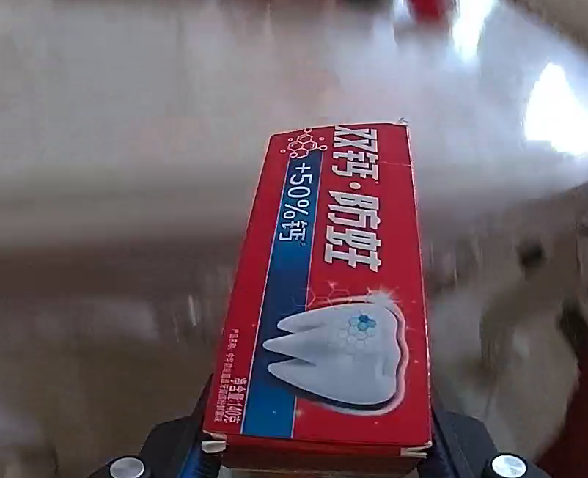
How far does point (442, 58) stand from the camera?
314 millimetres

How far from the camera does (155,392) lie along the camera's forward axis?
57.5 centimetres

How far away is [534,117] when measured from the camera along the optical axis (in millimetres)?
275

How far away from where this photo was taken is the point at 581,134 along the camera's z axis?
27.6 cm

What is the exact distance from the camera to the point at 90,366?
58.4 cm

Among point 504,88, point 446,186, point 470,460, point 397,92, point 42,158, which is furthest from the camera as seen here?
point 504,88

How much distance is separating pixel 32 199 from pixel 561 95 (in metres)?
0.38

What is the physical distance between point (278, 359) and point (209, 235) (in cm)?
9.4

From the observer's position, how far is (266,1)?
349 mm

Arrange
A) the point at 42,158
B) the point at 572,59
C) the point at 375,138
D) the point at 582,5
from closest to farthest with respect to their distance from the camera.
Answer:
the point at 375,138, the point at 42,158, the point at 572,59, the point at 582,5

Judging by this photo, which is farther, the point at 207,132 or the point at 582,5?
the point at 582,5

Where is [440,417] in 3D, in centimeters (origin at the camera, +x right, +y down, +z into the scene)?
(3.1, 3.8, 8.7)

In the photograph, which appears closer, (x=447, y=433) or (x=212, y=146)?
(x=447, y=433)

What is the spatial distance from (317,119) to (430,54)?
153mm

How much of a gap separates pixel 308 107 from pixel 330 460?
0.19 metres

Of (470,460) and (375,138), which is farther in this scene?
(375,138)

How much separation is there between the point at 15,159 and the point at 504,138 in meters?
0.26

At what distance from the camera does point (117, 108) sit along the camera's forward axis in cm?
21.4

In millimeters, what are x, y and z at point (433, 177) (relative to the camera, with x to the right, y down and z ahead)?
(67, -31, 211)

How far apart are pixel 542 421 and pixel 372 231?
69.7cm

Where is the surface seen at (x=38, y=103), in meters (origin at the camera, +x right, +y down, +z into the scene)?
(-0.141, -0.077, 0.213)

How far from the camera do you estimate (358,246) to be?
11.3cm

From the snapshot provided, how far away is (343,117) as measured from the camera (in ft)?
0.76
